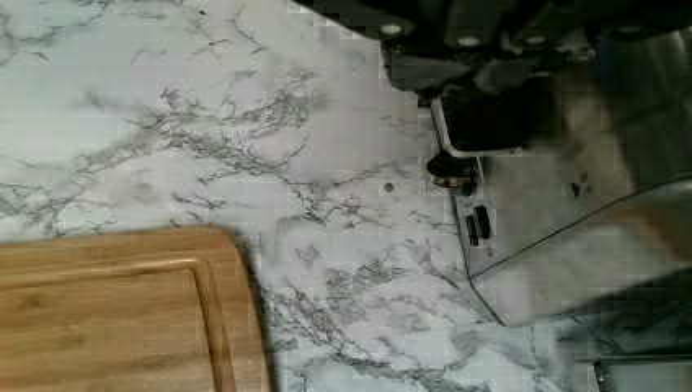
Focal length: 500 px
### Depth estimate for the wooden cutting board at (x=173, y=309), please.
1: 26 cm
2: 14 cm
1

